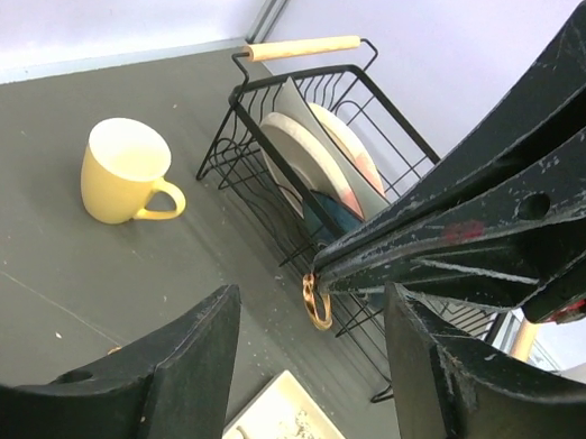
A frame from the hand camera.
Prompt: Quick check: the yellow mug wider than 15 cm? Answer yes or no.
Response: no

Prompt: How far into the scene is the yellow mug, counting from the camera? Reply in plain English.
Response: 49.3 cm from the camera.

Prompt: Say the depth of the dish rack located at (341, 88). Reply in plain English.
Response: It's roughly 77.8 cm from the lens.

